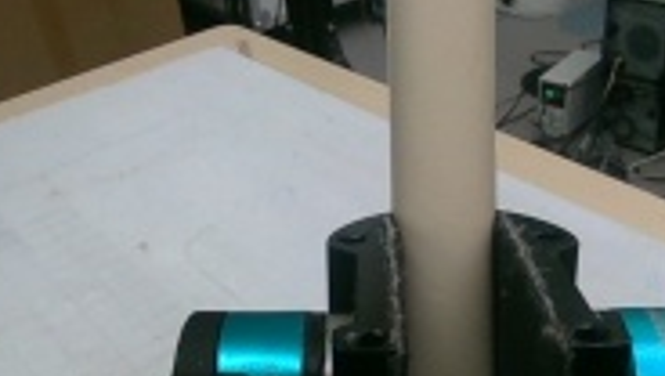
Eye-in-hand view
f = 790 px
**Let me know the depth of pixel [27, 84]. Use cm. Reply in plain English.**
Measured from the camera, pixel [27, 84] is 207.9cm away.

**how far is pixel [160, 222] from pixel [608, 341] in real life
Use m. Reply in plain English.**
Taking depth into account, pixel [608, 341] and pixel [160, 222] are 0.543m apart.

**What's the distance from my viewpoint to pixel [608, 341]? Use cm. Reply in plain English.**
The depth of pixel [608, 341] is 7.2cm.

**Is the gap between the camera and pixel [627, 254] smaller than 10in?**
no

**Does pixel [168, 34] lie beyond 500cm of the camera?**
no

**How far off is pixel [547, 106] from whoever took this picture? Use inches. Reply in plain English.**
Looking through the camera, pixel [547, 106] is about 73.3in away.

